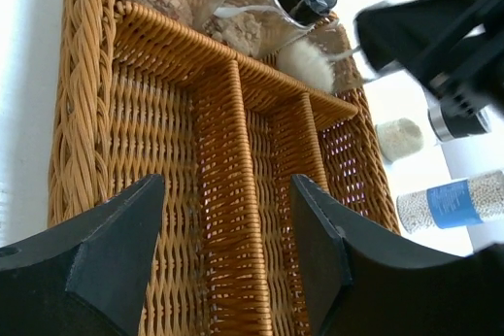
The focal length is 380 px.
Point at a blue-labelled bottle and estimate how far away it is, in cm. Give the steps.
Position in the image: (469, 198)
Edge pixels: (463, 181), (473, 225)
Apparent size = √((473 − 463)² + (225 − 181)²) = 45 px
Physical size ≈ 5.6 cm
Distance from the camera = focal length × physical size ÷ apparent size = 380 × 5.6 ÷ 45 = 47.3 cm
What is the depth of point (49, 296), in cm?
6.4
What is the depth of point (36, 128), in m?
0.21
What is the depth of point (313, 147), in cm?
30.4
